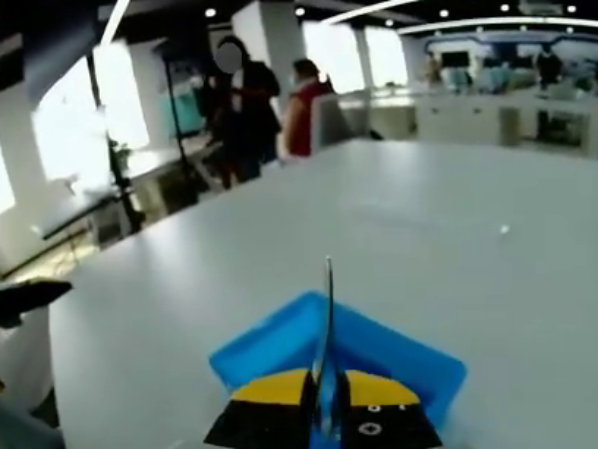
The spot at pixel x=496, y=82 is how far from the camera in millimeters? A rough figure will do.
3841
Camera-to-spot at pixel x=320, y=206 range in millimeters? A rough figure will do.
655
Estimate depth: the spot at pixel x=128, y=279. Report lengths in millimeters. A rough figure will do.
519
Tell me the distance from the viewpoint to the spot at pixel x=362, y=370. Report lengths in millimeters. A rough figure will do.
255
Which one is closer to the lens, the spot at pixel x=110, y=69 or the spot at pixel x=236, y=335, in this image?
spot at pixel x=236, y=335
